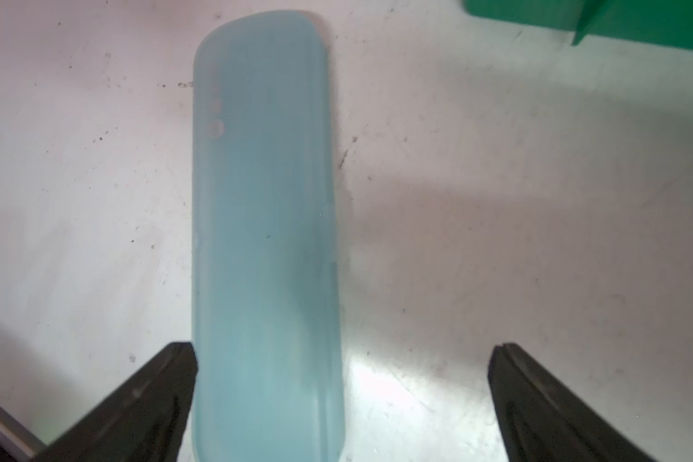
> How far must the end effector travel sideways and vertically to aim directly at the pale blue case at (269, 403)? I need it in millimeters. A rough figure will do.
Left by 42 mm; down by 71 mm.
> How much more forward travel do the fingers need to be level with the pale blue case? I need it in millimeters. A rough figure will do.
30 mm.
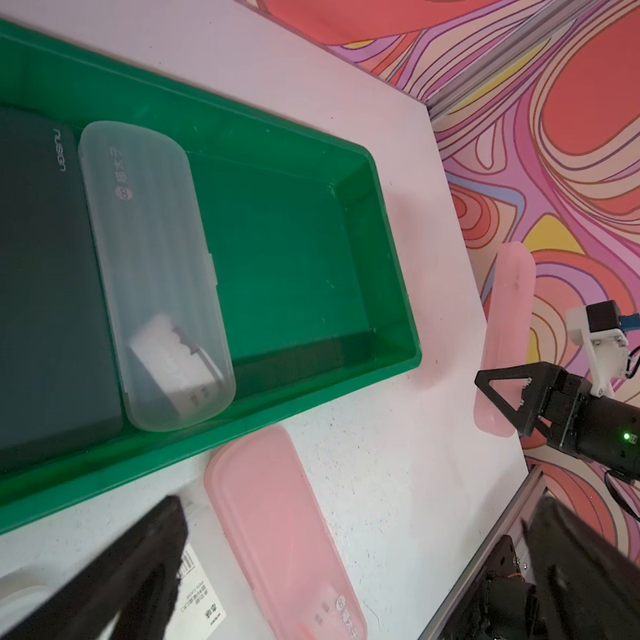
> How much more forward travel do the fingers need to be level with the green storage box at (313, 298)? I need it in millimeters. A rough figure will do.
291 mm.
